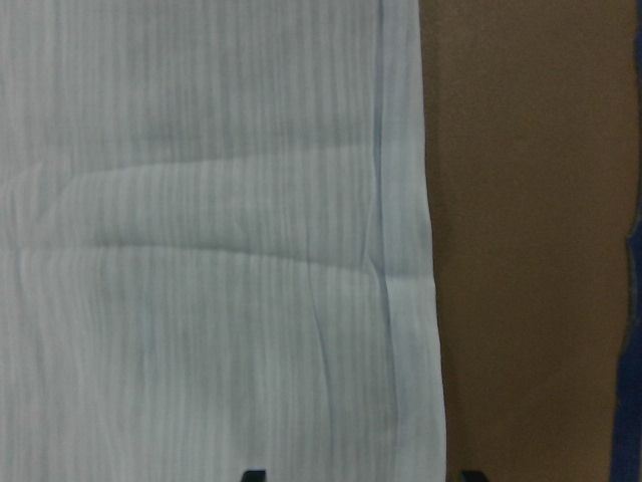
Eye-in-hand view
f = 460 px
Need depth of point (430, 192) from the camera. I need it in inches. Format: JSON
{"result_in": 6.5}
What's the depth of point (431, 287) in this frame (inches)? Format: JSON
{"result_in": 6.4}
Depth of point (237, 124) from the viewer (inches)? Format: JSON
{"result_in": 6.5}
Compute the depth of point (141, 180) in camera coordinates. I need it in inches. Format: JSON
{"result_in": 6.5}
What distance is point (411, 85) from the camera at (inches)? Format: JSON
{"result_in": 6.5}
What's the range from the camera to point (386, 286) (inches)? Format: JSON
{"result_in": 6.4}
